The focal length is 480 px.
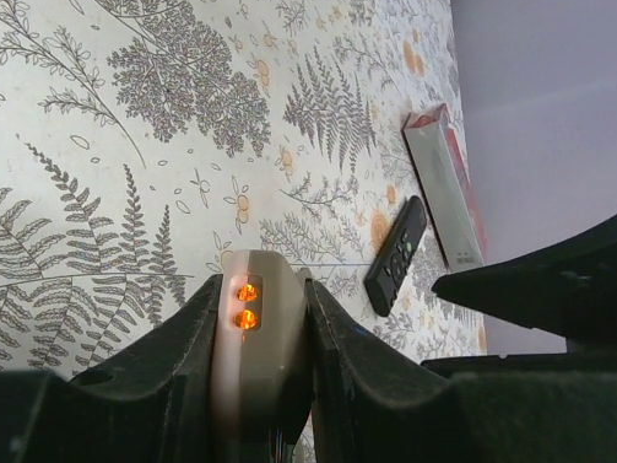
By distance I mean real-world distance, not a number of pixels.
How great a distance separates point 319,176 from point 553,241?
0.534m

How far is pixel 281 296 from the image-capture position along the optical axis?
4.35 inches

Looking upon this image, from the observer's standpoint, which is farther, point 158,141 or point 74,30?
point 158,141

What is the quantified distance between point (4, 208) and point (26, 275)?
2.5 cm

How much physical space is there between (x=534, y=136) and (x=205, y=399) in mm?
804

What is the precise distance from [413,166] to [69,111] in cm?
41.9

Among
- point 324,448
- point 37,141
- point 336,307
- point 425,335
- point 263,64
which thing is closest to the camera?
point 324,448

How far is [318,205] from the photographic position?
34.9 cm

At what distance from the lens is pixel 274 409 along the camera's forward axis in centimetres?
9.4

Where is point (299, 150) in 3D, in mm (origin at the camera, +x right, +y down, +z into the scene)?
(-6, -56, 336)

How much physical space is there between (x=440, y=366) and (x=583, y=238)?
100mm

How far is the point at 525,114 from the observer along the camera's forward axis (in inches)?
31.19

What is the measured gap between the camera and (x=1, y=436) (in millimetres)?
31

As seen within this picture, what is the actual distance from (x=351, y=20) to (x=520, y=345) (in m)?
0.549

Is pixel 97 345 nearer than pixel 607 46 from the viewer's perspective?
Yes

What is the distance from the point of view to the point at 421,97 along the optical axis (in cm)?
60.6

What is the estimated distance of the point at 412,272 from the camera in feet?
1.640

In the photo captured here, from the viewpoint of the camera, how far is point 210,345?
0.321 feet

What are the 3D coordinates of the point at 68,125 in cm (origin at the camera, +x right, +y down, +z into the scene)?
(-9.5, -4.2, 18.3)

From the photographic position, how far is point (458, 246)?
0.578m

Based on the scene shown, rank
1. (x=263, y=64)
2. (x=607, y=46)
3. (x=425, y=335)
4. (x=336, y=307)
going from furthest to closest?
1. (x=607, y=46)
2. (x=425, y=335)
3. (x=263, y=64)
4. (x=336, y=307)

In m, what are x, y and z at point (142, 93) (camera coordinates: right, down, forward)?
(-0.077, -0.064, 0.219)

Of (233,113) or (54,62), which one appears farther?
(233,113)
